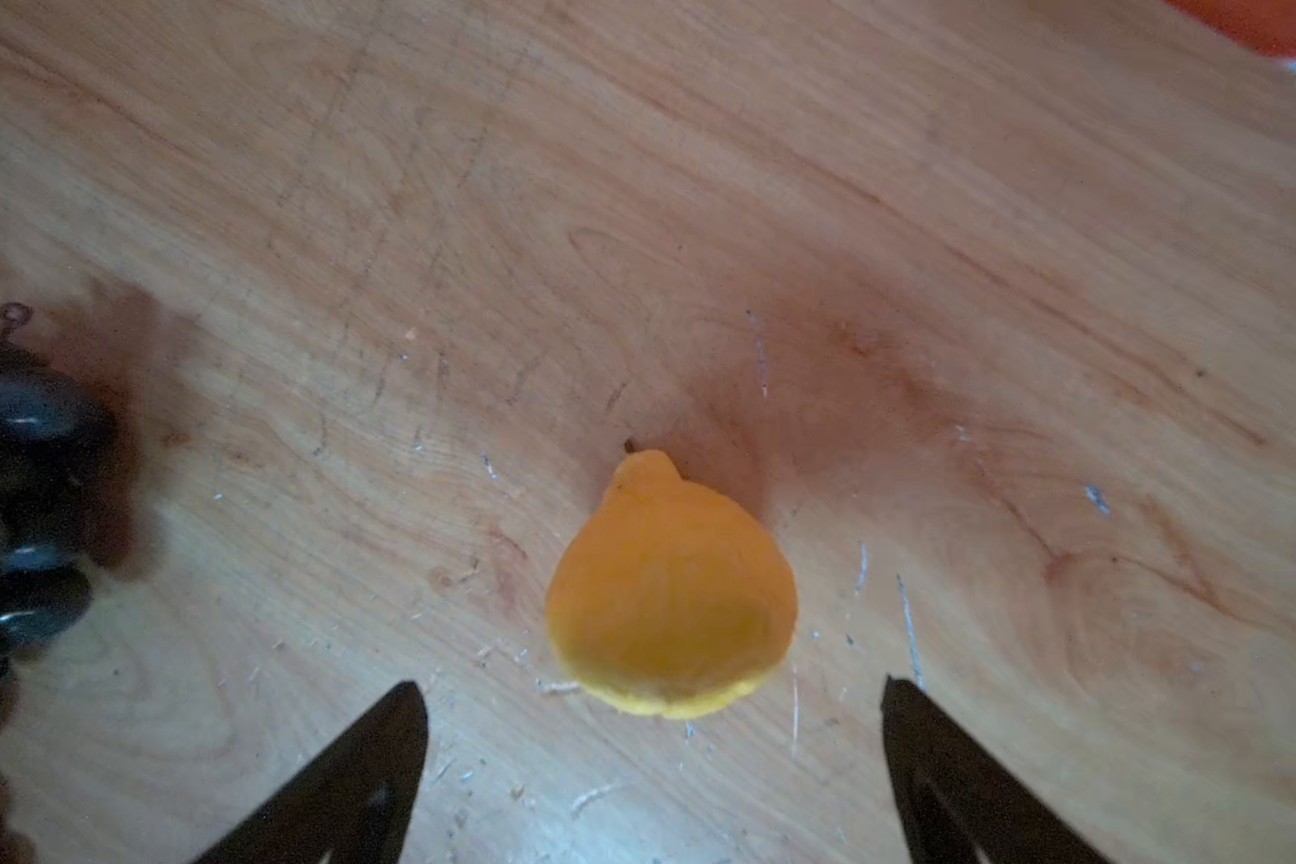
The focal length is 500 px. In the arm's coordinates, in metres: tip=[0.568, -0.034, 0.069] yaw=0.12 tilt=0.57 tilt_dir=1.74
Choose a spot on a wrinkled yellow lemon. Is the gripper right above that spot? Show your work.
Wrinkled yellow lemon: at (670, 604)
Spot straight below the gripper: (646, 705)
Error right in the picture ≈ 0.004 m
Error up in the picture ≈ 0.019 m
Picture right, in the arm's axes = (cos(yaw), sin(yaw)) = (cos(0.12), sin(0.12)) = (0.993, 0.120)
Picture up, in the arm's axes = (-sin(yaw), cos(yaw)) = (-0.120, 0.993)
Move = error right × picture right + error up × picture up = 0.004 × (0.993, 0.120) + 0.019 × (-0.120, 0.993) = (0.002, 0.019) m
Goal = tip + move = (0.568, -0.034) + (0.002, 0.019) = (0.570, -0.015) m
Distance to move = √(0.002² + 0.019²) = 0.019 m
Lined up (within 0.02 m)? 0.019 < 0.02, so yes
